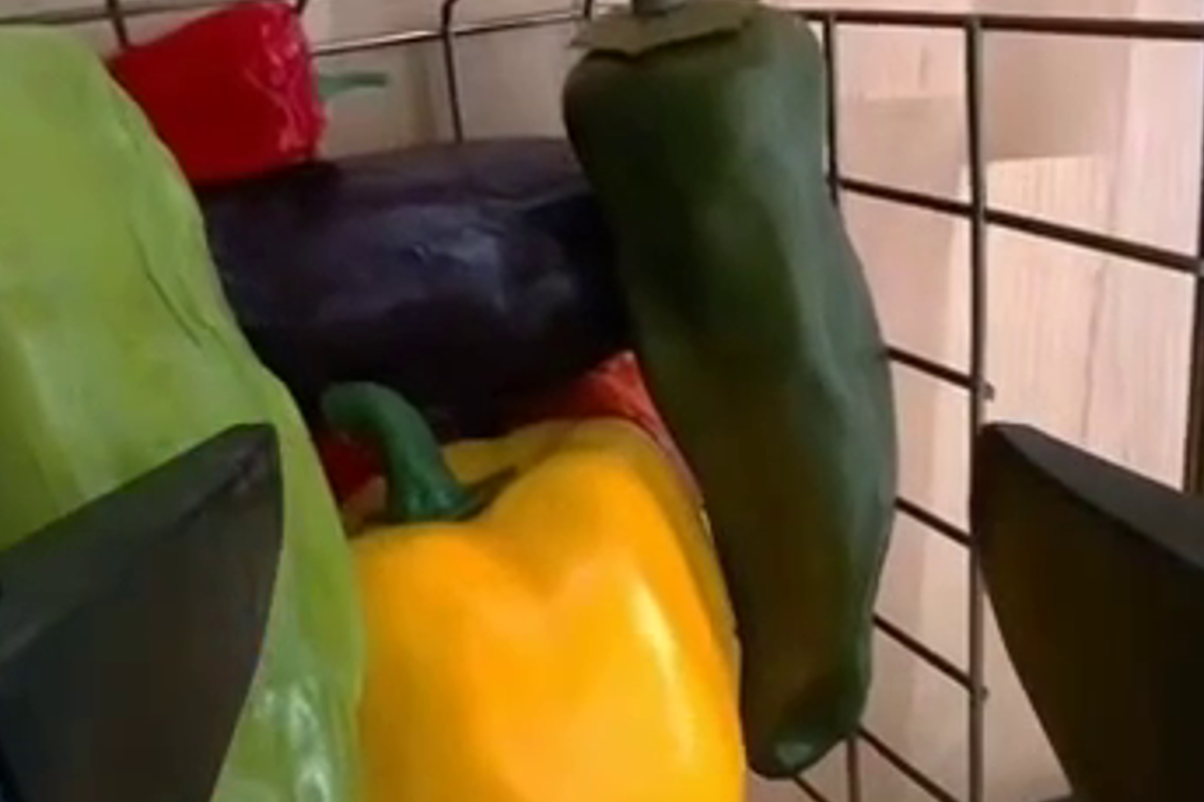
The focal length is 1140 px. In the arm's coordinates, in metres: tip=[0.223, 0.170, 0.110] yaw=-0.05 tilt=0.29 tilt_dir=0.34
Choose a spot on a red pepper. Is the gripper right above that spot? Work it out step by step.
Red pepper: at (229, 89)
Going straight down, the gripper lands at: (474, 278)
Offset right in the picture ~ -0.038 m
Offset up in the picture ~ 0.029 m
Picture right, in the arm's axes = (cos(yaw), sin(yaw)) = (cos(-0.05), sin(-0.05)) = (0.999, -0.050)
Picture up, in the arm's axes = (-sin(yaw), cos(yaw)) = (0.050, 0.999)
Move = offset right * picture right + offset up * picture up = -0.038 * (0.999, -0.050) + 0.029 * (0.050, 0.999) = (-0.037, 0.031) m
New position = tip + move = (0.223, 0.170) + (-0.037, 0.031) = (0.186, 0.201) m
Length of the move = sqrt((-0.037)**2 + 0.031**2) = 0.048 m
Lined up (within 0.02 m)? 0.048 >= 0.02, so no
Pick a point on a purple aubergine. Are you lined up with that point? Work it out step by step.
Purple aubergine: at (414, 264)
Going straight down, the gripper lands at: (474, 278)
Offset right in the picture ~ -0.010 m
Offset up in the picture ~ 0.002 m
Picture right, in the arm's axes = (cos(yaw), sin(yaw)) = (cos(-0.05), sin(-0.05)) = (0.999, -0.050)
Picture up, in the arm's axes = (-sin(yaw), cos(yaw)) = (0.050, 0.999)
Move = offset right * picture right + offset up * picture up = -0.010 * (0.999, -0.050) + 0.002 * (0.050, 0.999) = (-0.010, 0.002) m
New position = tip + move = (0.223, 0.170) + (-0.010, 0.002) = (0.213, 0.172) m
Length of the move = sqrt((-0.010)**2 + 0.002**2) = 0.010 m
Lined up (within 0.02 m)? 0.010 < 0.02, so yes
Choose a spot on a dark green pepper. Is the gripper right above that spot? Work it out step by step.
Dark green pepper: at (694, 89)
Going straight down, the gripper lands at: (474, 278)
Offset right in the picture ~ 0.021 m
Offset up in the picture ~ 0.032 m
Picture right, in the arm's axes = (cos(yaw), sin(yaw)) = (cos(-0.05), sin(-0.05)) = (0.999, -0.050)
Picture up, in the arm's axes = (-sin(yaw), cos(yaw)) = (0.050, 0.999)
Move = offset right * picture right + offset up * picture up = 0.021 * (0.999, -0.050) + 0.032 * (0.050, 0.999) = (0.023, 0.031) m
New position = tip + move = (0.223, 0.170) + (0.023, 0.031) = (0.246, 0.201) m
Length of the move = sqrt(0.023**2 + 0.031**2) = 0.039 m
Lined up (within 0.02 m)? 0.039 >= 0.02, so no
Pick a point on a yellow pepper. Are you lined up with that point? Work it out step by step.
Yellow pepper: at (547, 723)
Going straight down, the gripper lands at: (474, 278)
Offset right in the picture ~ -0.003 m
Offset up in the picture ~ -0.045 m
Picture right, in the arm's axes = (cos(yaw), sin(yaw)) = (cos(-0.05), sin(-0.05)) = (0.999, -0.050)
Picture up, in the arm's axes = (-sin(yaw), cos(yaw)) = (0.050, 0.999)
Move = offset right * picture right + offset up * picture up = -0.003 * (0.999, -0.050) + (-0.045) * (0.050, 0.999) = (-0.005, -0.045) m
New position = tip + move = (0.223, 0.170) + (-0.005, -0.045) = (0.218, 0.125) m
Length of the move = sqrt((-0.005)**2 + (-0.045)**2) = 0.045 m
Lined up (within 0.02 m)? 0.045 >= 0.02, so no
